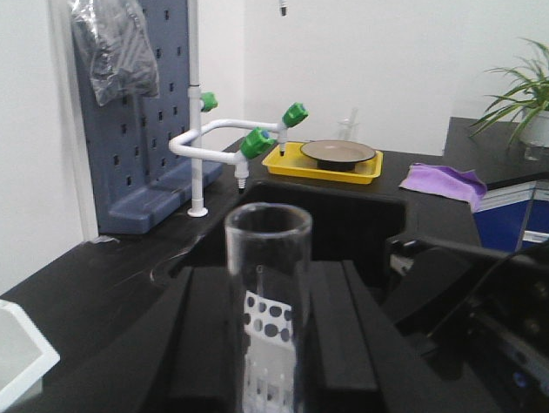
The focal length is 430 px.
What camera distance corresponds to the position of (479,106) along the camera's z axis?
1894mm

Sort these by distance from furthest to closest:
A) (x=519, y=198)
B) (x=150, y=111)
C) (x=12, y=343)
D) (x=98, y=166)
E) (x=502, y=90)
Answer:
(x=502, y=90)
(x=519, y=198)
(x=150, y=111)
(x=98, y=166)
(x=12, y=343)

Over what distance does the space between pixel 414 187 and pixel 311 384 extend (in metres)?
1.12

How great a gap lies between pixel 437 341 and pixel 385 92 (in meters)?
1.23

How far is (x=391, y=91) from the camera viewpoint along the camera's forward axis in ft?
4.49

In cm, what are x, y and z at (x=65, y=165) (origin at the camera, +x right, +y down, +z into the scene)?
(-37.5, -7.4, 76.5)

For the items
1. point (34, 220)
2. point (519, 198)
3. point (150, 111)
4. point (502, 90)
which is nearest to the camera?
point (34, 220)

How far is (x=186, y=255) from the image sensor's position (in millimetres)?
810

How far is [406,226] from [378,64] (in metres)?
0.63

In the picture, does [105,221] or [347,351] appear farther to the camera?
[105,221]

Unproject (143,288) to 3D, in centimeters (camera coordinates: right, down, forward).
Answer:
(-21.3, 13.4, 70.4)

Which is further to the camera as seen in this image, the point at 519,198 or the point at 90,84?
the point at 519,198

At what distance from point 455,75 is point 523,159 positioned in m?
0.40

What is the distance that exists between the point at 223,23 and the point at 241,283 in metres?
1.31

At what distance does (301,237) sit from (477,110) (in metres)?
2.06

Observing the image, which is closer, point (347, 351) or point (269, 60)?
point (347, 351)

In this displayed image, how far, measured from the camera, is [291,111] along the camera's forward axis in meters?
0.91

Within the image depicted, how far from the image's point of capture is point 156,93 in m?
0.85

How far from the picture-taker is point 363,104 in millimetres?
1406

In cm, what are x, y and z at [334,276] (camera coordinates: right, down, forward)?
(1.5, 1.8, 11.1)

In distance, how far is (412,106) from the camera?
53.91 inches

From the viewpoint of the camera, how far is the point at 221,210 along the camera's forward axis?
988 mm

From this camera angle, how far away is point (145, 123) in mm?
933
